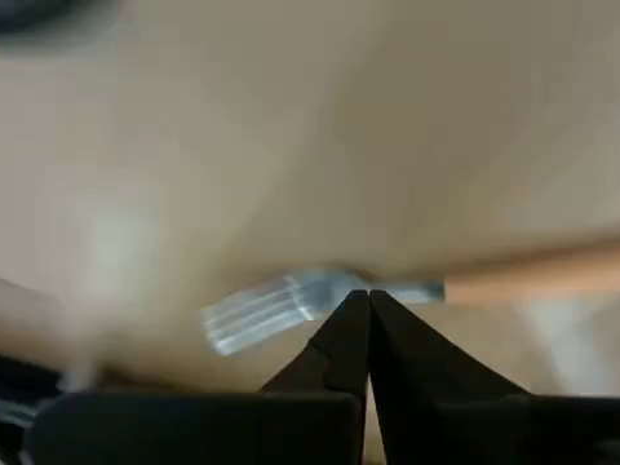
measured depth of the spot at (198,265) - 0.152 m
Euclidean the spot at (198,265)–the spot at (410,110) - 0.090 m
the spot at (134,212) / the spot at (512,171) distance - 0.118 m
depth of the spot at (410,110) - 0.111 m
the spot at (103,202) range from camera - 0.134 m
